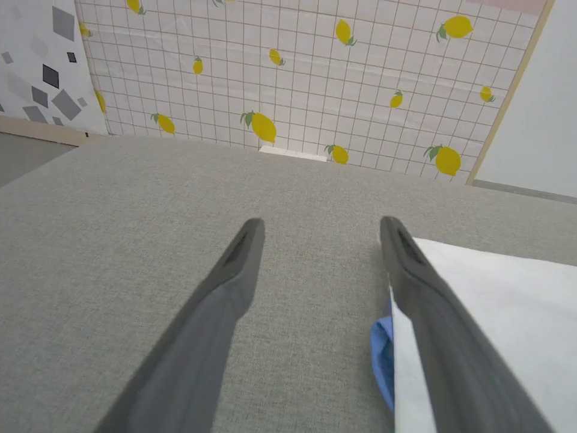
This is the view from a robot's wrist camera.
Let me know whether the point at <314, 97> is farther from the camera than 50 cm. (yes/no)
yes
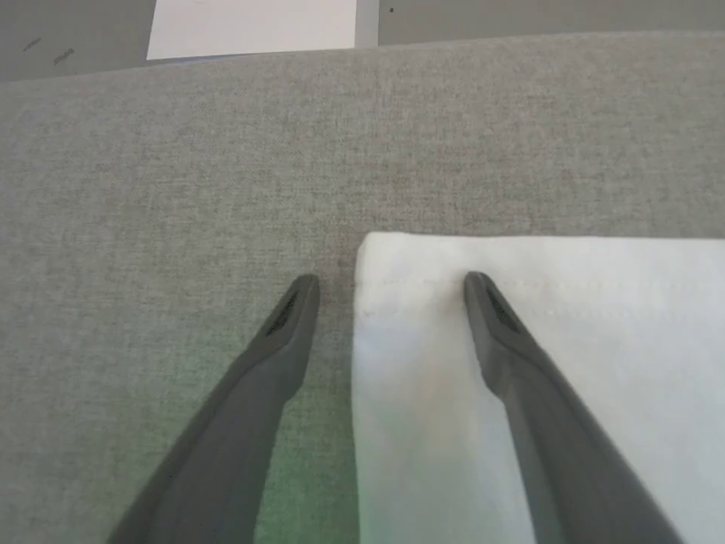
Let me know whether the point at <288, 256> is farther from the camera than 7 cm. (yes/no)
yes
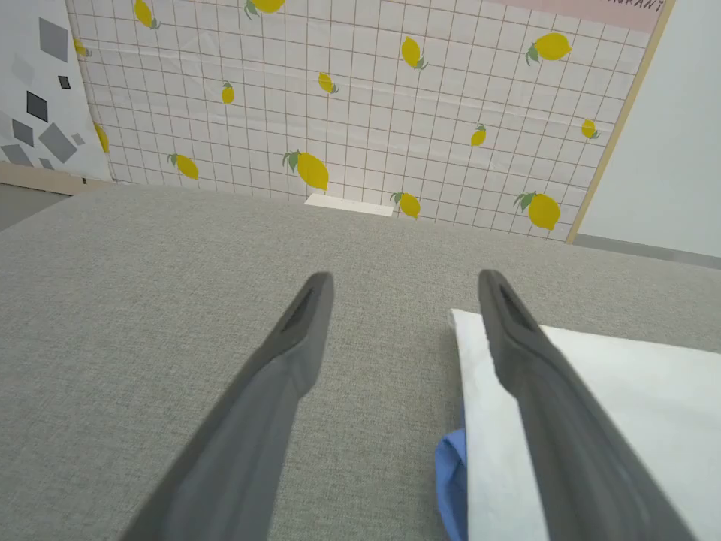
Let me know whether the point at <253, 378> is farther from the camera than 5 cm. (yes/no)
yes
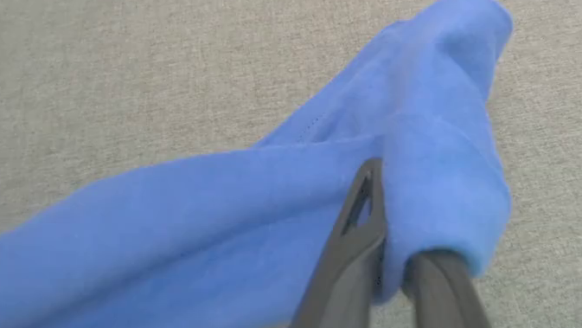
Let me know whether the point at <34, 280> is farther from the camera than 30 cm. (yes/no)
no
